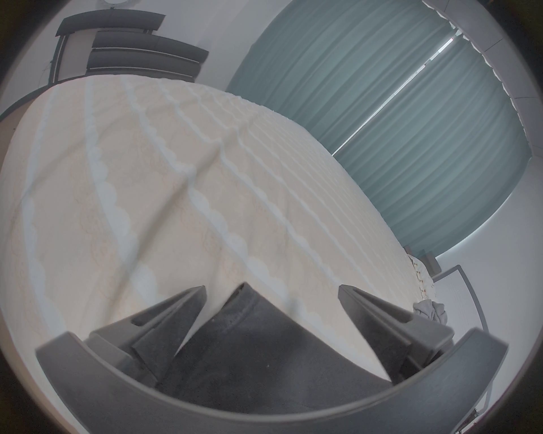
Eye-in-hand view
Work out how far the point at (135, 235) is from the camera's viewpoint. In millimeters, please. 78mm.
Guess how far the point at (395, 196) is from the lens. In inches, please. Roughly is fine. 46in.
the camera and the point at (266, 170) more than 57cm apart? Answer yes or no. No.
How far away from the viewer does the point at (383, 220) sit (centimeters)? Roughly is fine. 96cm.
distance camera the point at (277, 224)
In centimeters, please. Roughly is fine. 18cm.
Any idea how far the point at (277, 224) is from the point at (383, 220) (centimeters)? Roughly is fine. 116cm.
